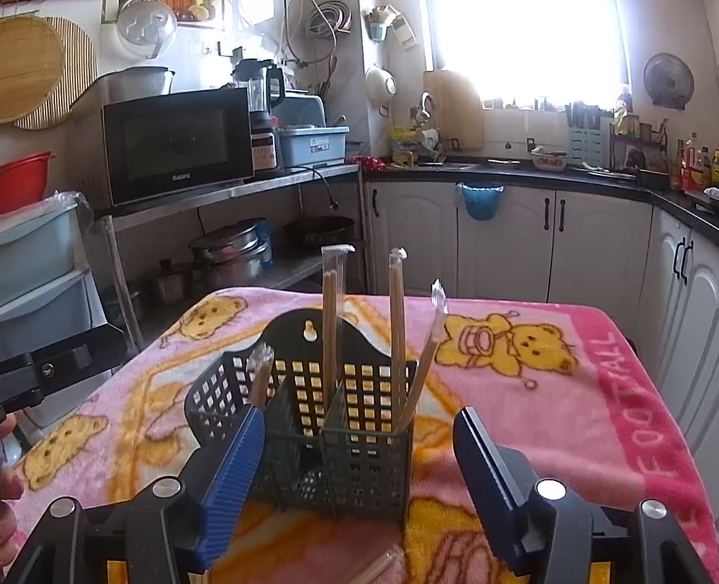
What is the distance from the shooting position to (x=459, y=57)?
181.4cm

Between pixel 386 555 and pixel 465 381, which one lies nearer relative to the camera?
pixel 386 555

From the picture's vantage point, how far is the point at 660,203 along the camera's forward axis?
975 millimetres

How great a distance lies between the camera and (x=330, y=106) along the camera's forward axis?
1.851 metres

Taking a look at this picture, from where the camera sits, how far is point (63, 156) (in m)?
0.829

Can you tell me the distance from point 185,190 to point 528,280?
4.282 feet

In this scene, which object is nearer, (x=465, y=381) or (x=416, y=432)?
(x=416, y=432)

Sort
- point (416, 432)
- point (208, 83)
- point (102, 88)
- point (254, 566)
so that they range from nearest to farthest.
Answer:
point (254, 566) < point (416, 432) < point (102, 88) < point (208, 83)

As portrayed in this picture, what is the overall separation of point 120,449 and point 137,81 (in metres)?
0.844

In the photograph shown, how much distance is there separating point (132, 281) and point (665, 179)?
85.46 inches

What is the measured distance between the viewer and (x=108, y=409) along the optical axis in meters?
0.429

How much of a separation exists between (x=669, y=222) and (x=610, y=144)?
31.11 inches

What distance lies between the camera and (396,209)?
1.652 m

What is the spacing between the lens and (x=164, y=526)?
5.8 cm

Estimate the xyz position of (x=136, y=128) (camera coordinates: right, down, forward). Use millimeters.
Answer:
(-527, -400, 728)

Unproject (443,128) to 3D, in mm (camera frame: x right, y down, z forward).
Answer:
(452, -891, 1886)

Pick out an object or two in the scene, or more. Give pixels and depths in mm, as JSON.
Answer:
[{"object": "dark green slotted utensil basket", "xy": [362, 470], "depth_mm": 251}, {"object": "microwave", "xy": [177, 142], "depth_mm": 810}, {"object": "pink bear blanket", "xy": [578, 407], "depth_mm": 372}]

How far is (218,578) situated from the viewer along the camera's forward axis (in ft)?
0.715
